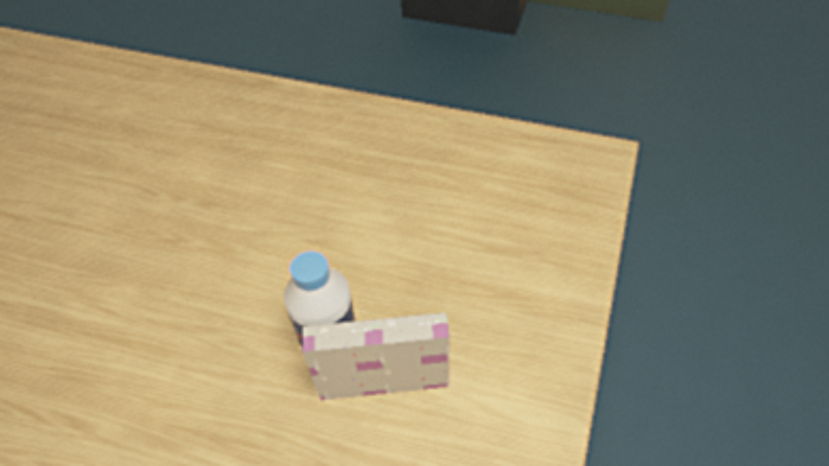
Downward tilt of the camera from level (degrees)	51
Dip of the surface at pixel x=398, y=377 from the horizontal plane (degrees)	90
